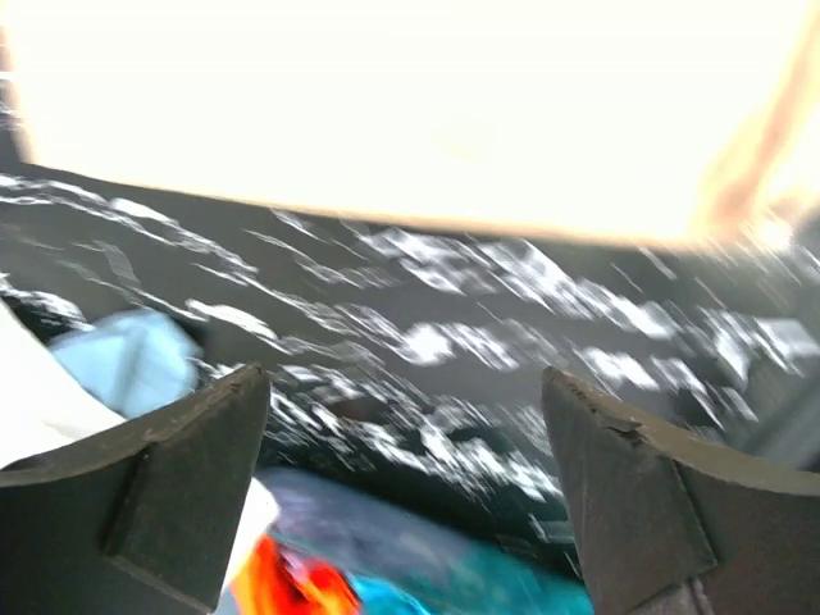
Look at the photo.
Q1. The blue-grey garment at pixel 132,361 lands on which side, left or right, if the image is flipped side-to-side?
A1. Right.

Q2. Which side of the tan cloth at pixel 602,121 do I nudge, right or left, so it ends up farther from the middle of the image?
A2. Left.

